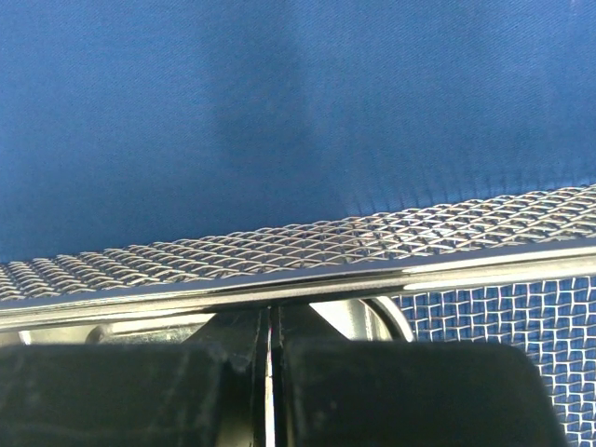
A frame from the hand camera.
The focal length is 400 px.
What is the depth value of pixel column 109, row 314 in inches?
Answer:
3.4in
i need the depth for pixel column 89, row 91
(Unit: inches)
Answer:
5.4in
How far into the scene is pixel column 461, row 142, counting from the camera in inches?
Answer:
5.4in
